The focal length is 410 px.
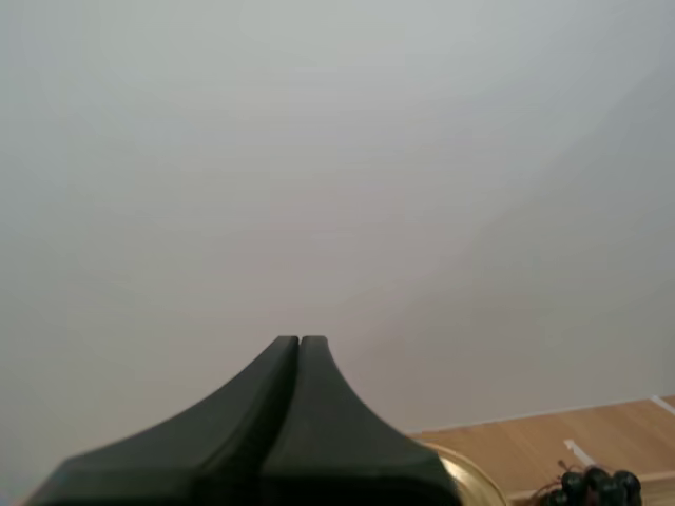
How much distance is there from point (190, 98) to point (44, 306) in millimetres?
295

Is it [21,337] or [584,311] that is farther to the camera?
[584,311]

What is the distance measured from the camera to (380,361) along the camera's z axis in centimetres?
52.4

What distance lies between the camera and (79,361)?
492 millimetres

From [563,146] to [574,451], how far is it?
363 mm

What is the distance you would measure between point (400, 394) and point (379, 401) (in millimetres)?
29

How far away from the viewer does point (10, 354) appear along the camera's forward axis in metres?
0.481

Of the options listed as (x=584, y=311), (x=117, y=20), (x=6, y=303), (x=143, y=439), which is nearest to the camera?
(x=143, y=439)

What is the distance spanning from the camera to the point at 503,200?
49.4 centimetres

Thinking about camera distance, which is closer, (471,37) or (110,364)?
(471,37)

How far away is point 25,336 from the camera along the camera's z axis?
0.478 meters

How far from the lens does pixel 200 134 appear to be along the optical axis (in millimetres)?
443

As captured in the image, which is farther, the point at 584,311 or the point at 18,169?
the point at 584,311

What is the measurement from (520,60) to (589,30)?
8.4 centimetres

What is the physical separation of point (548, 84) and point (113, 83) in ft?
1.569

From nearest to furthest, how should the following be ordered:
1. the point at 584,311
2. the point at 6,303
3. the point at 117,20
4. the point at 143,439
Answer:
the point at 143,439
the point at 117,20
the point at 6,303
the point at 584,311

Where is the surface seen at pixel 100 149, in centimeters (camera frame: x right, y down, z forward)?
(-26.3, -10.9, 43.7)

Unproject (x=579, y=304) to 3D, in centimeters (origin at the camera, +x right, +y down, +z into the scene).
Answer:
(30.7, 7.1, 53.3)

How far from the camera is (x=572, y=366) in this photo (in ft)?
1.801

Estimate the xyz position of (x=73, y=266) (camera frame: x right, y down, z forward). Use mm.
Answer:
(-311, 18, 465)

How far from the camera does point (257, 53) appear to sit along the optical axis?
0.429 meters

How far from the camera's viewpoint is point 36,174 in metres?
0.437

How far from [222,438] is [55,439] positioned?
0.603 metres
